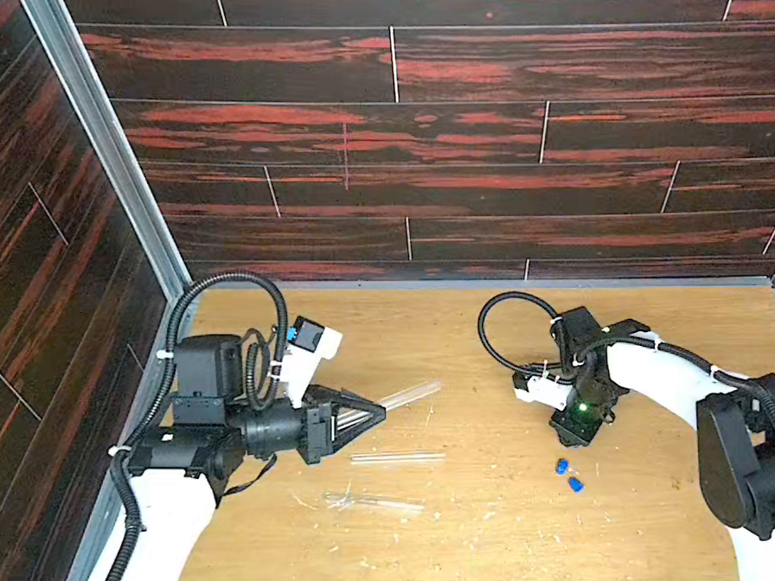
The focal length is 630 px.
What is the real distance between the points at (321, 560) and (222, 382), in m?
0.39
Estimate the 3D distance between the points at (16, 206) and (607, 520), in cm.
89.8
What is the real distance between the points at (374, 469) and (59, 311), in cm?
50.1
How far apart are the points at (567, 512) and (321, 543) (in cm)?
35.9
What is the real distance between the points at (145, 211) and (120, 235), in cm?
6.0
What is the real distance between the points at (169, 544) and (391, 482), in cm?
45.3
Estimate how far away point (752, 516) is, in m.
0.58
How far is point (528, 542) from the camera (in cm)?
90.2
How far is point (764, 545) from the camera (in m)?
0.59
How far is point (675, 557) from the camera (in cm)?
89.3
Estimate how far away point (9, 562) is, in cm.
79.7
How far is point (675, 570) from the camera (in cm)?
88.1
